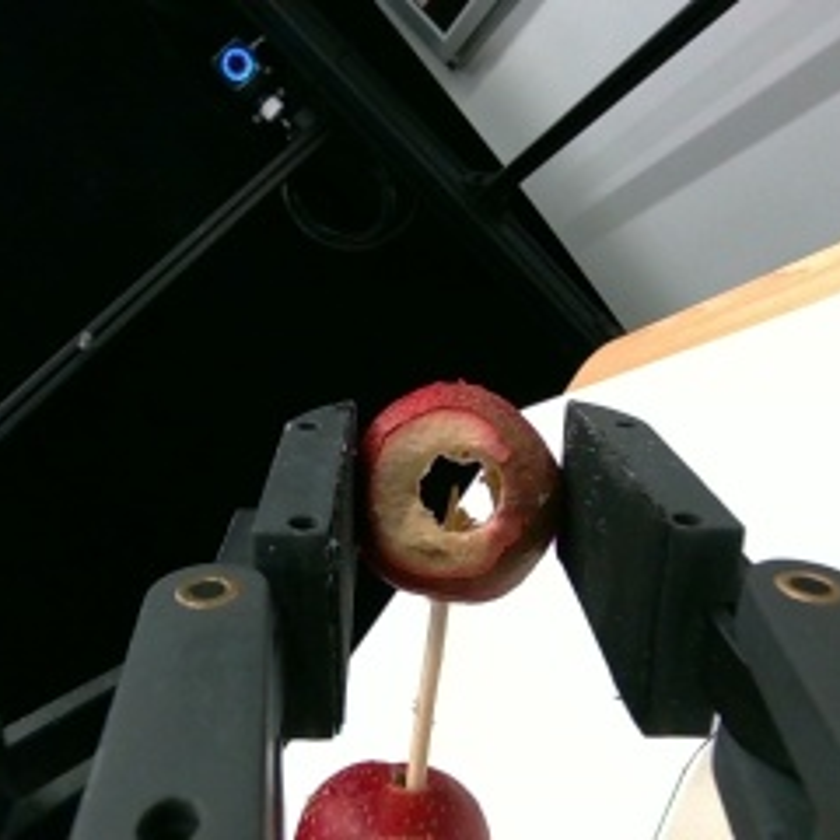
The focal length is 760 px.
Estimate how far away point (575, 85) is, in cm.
155.5
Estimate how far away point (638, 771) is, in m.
0.257
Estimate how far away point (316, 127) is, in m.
1.467
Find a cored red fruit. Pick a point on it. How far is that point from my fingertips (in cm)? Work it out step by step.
Where the fingertips would meet: pixel (454, 463), depth: about 11.2 cm
Cored red fruit: pixel (362, 803), depth: about 10.7 cm
Forward = object depth - fingertip depth = 10.7 - 11.2 = -0.5 cm
Right of the fingertips: about -1.3 cm
Down from the fingertips: about 4.8 cm
Straight-line distance = sqrt(forward^2 + right^2 + down^2) = sqrt((-0.5)^2 + (-1.3)^2 + 4.8^2) = 5.0 cm
